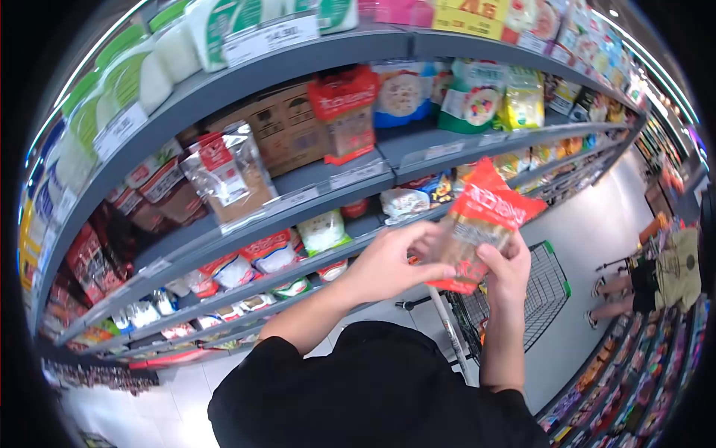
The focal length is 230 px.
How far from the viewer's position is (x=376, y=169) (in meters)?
0.41

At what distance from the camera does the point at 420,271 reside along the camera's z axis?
0.28 m

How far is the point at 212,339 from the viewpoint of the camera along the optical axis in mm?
1029

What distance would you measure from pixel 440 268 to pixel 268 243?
0.41 m

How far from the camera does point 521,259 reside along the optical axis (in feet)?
0.91

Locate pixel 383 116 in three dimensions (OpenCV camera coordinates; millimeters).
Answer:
(33, -276, 460)

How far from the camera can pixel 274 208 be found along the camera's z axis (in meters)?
0.38

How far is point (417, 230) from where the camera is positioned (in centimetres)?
29.2

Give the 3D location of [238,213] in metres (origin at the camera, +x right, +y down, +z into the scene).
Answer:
(-0.242, -0.048, 0.371)

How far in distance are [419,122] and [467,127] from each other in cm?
12.3

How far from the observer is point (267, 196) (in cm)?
38.0

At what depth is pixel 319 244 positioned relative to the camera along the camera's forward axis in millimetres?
623

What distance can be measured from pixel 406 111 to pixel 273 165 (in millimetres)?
311

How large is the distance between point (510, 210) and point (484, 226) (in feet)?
0.13

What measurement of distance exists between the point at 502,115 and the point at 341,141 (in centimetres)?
44.8

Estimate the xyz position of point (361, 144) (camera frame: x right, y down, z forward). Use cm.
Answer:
(-1.6, -18.7, 42.3)

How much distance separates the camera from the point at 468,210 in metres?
0.25
